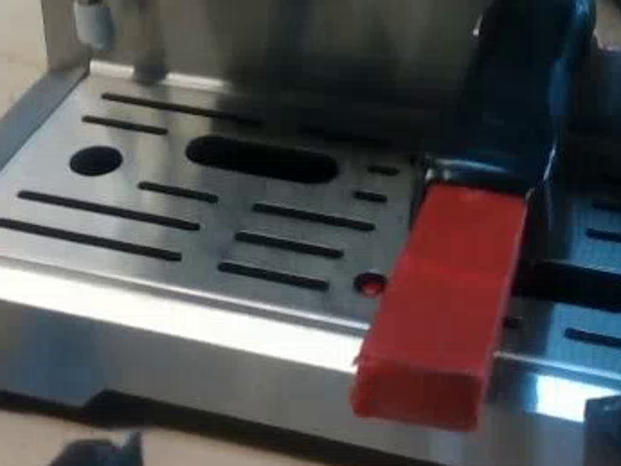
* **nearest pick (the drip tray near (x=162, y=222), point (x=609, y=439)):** point (x=609, y=439)
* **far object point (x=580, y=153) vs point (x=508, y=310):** point (x=580, y=153)
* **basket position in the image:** not in view
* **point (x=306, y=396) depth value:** 32.9 centimeters
